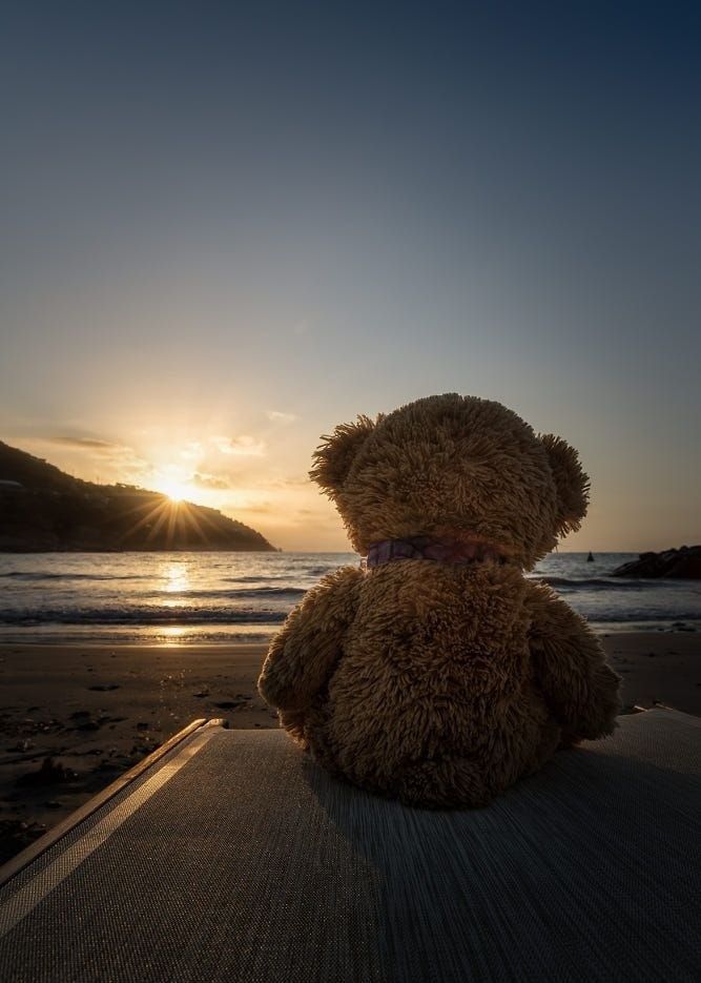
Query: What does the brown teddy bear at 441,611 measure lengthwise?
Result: 34.0 centimetres
